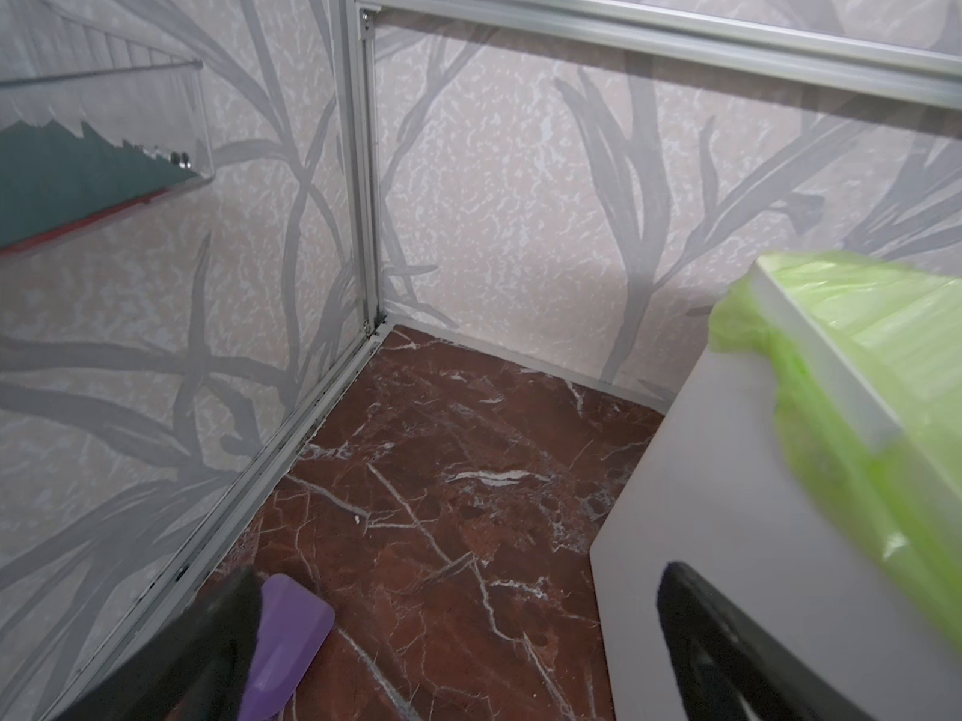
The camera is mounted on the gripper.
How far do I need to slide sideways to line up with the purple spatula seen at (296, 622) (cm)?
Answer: Left 13 centimetres.
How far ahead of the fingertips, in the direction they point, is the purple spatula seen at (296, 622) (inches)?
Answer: Approx. 6 inches.
